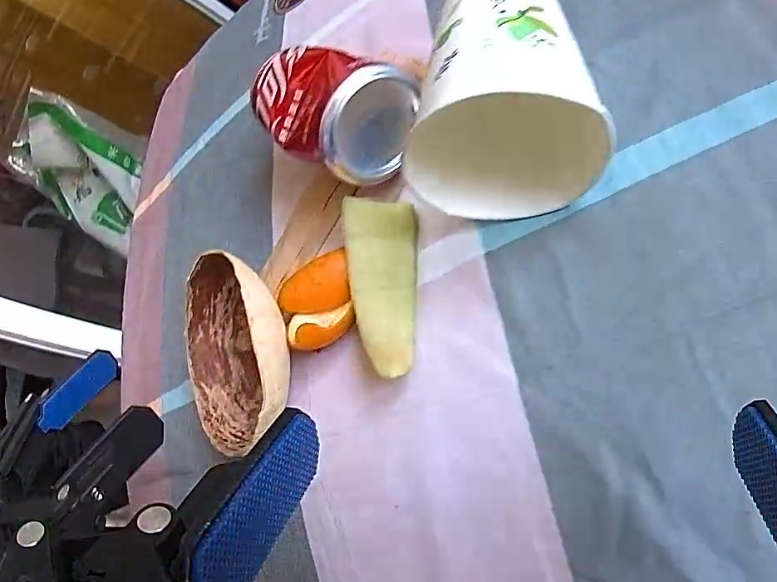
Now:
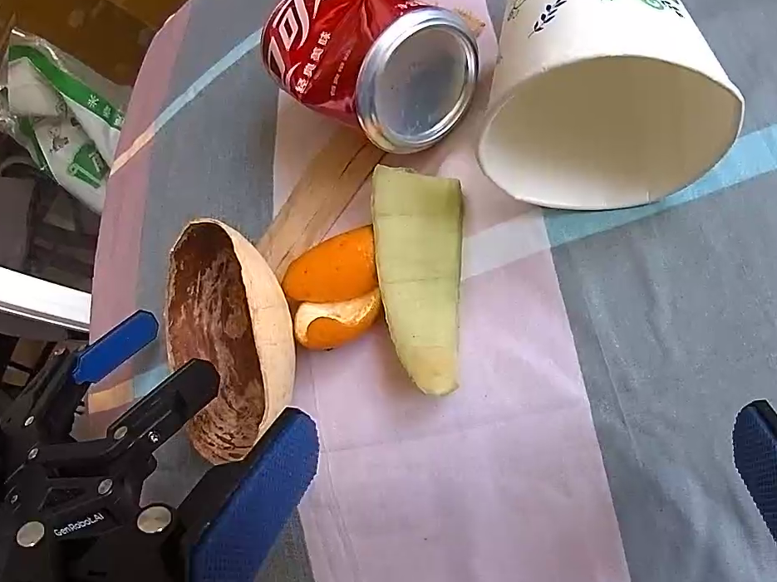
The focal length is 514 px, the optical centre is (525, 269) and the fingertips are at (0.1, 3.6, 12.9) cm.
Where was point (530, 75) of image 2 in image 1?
[424, 118]
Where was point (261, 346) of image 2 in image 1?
[258, 353]
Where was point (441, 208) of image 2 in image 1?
[398, 228]
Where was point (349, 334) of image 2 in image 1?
[330, 337]
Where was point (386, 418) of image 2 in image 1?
[361, 407]
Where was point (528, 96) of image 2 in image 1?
[430, 134]
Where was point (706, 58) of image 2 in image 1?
[580, 83]
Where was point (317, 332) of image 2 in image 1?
[303, 336]
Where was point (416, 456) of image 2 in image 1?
[385, 438]
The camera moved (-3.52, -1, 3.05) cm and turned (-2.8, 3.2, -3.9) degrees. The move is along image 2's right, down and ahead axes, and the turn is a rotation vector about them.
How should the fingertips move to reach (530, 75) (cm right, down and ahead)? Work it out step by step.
Match in image 1: (424, 118)
Lens distortion: small
With the camera's turn undone = (424, 118) rotated by (2.8, -3.2, 3.9) degrees = (404, 81)
Shift in x = 404 - 530 = -126 px
Pixels from centre = 404 - 525 = -121 px
Depth = (focal length * move right - pixels from centre * move ahead) / shift = (514 * (-3.52) - (-121) * 3.05) / (-126) = (-1809.28 - (-369.05)) / (-126) = -1440.23 / (-126) = 11.4 cm
Right of the camera: about 0.1 cm
Down from the camera: about -4.5 cm
Offset = (right, down, depth) - fingertips = (0.1, -4.5, 11.4) - (0.1, 3.6, 12.9) = (0.0, -8.1, -1.5) cm
If I closed now, would that point be between the fingertips? no
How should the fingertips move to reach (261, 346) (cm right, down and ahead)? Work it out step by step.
Match in image 1: (258, 353)
Lens distortion: too large to triangulate
Depth by eye: about 15.9 cm
Right of the camera: about -9.1 cm
Down from the camera: about 2.7 cm
Offset = (right, down, depth) - fingertips = (-9.1, 2.7, 15.9) - (0.1, 3.6, 12.9) = (-9.2, -0.9, 3.0) cm
If I closed now, would that point be between the fingertips? no
